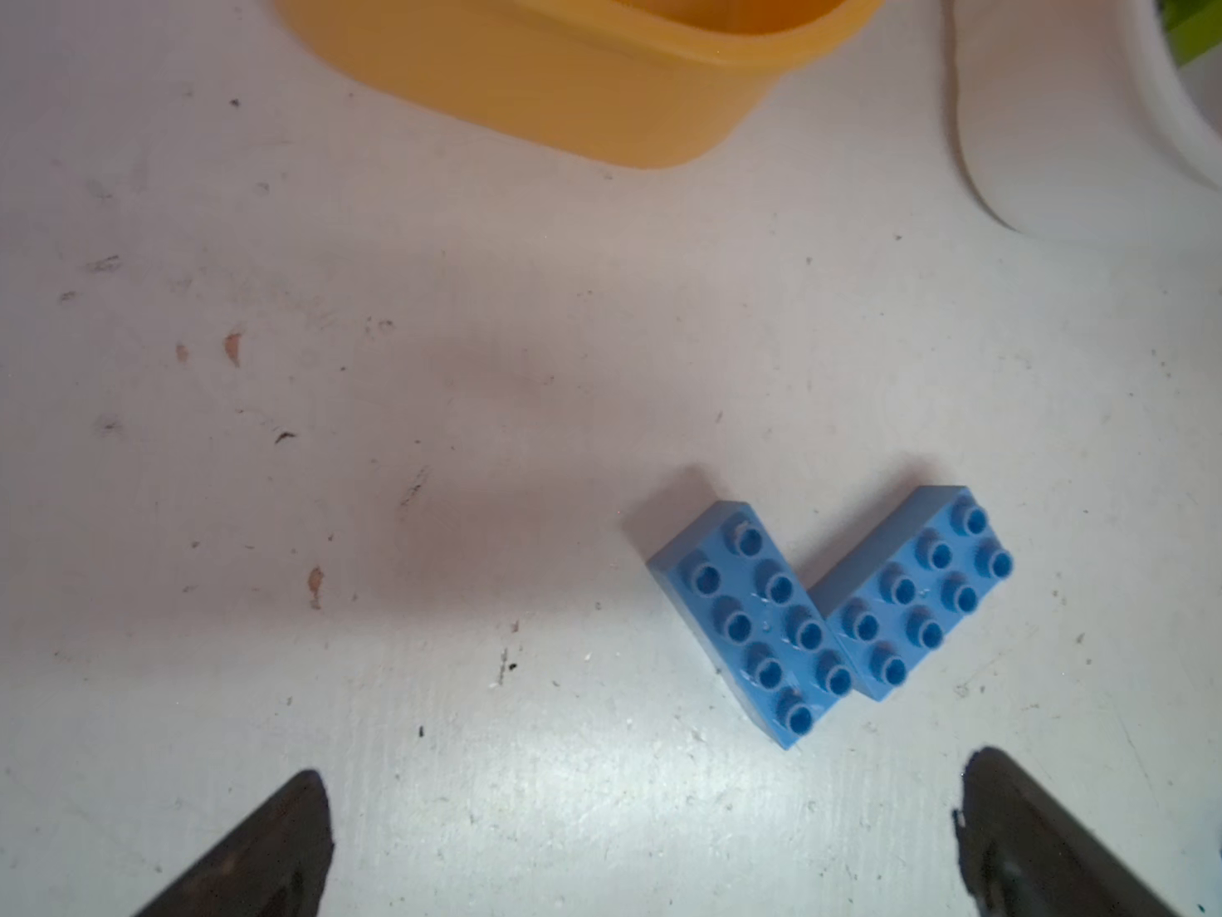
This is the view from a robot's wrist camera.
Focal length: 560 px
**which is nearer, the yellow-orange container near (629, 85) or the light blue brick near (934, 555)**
The yellow-orange container is closer.

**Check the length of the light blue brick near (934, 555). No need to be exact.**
Approximately 6 cm.

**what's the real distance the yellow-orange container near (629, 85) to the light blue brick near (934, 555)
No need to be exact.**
The distance is about 15 cm.

